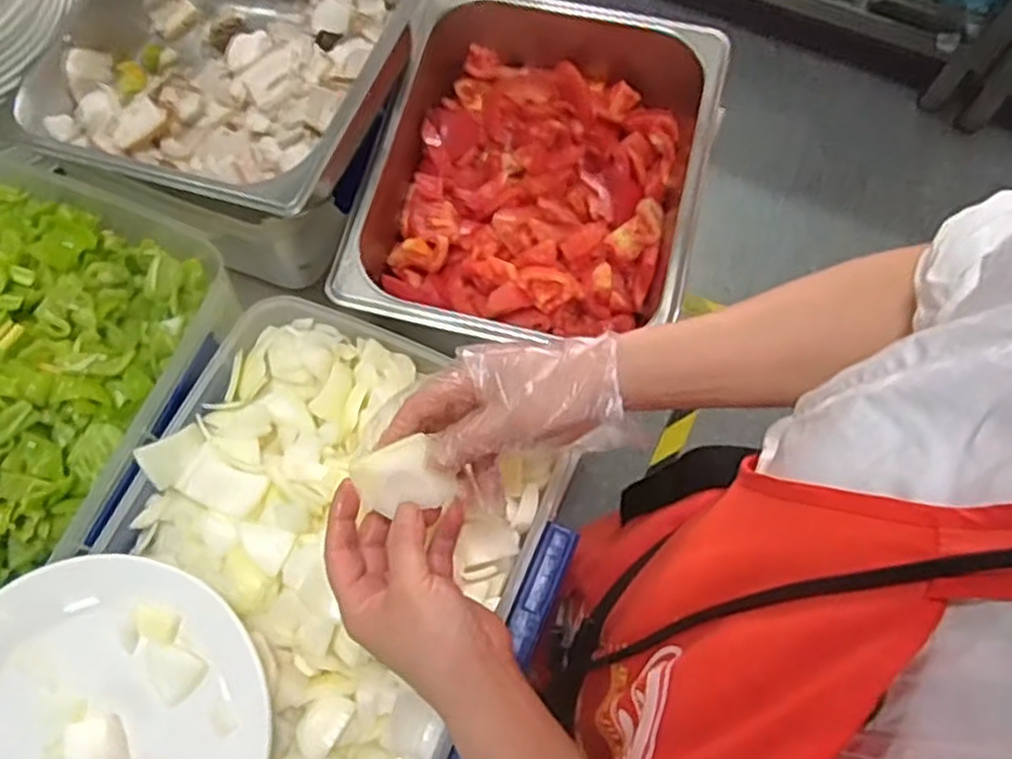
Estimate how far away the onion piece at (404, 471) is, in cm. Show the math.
Opposite edges: (362, 508), (453, 472)
Physical size ≈ 5.8 cm
Size in pixels = sqrt((453 - 362)^2 + (508 - 472)^2) = 98 px
Focal length ≈ 760 px
Distance = focal length * physical size / size in pixels = 760 * 5.8 / 98 = 45.0 cm
